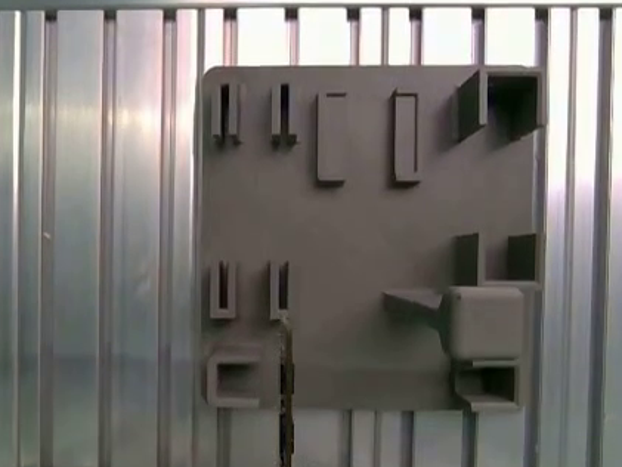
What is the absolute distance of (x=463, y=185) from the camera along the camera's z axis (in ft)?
1.25

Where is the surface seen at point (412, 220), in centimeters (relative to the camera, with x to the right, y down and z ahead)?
(6.3, -0.7, 37.6)

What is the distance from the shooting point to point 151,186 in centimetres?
37.3

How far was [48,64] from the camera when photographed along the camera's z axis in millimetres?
375

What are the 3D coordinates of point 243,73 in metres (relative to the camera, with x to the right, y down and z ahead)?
(-0.043, -0.101, 0.375)

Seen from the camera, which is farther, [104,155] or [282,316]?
[104,155]

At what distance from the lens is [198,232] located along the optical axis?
1.223 feet

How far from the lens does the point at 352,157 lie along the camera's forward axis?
1.232 ft

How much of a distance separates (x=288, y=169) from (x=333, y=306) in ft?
0.30

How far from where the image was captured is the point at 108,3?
0.38 metres

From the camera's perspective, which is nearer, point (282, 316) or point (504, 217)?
point (282, 316)

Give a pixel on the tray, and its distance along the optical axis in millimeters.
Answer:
[367,212], 375 millimeters

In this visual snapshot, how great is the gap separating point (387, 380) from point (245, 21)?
246mm

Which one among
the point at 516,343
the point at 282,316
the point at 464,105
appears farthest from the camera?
the point at 464,105

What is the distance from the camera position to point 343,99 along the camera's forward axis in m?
0.37

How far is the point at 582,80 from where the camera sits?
39.6 cm

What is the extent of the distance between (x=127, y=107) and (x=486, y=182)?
23.3 cm

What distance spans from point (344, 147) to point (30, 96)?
207 mm
